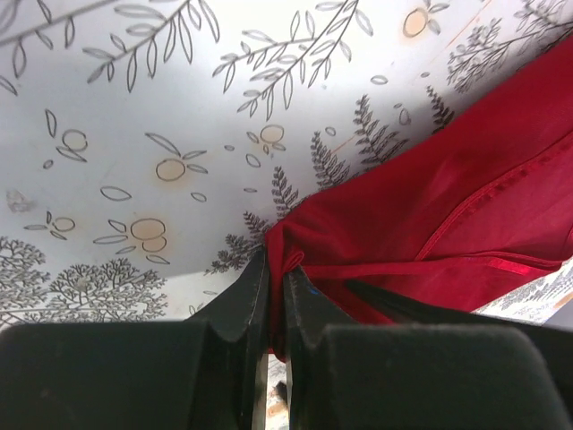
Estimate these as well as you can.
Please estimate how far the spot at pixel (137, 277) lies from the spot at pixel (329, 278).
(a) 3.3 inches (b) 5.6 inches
a
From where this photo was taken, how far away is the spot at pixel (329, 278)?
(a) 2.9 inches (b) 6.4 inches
b
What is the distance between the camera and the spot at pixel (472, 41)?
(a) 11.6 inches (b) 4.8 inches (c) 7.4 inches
b
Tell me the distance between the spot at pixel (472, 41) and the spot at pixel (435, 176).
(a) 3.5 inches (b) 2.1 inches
b
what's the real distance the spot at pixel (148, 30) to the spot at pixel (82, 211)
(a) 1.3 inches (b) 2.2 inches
b
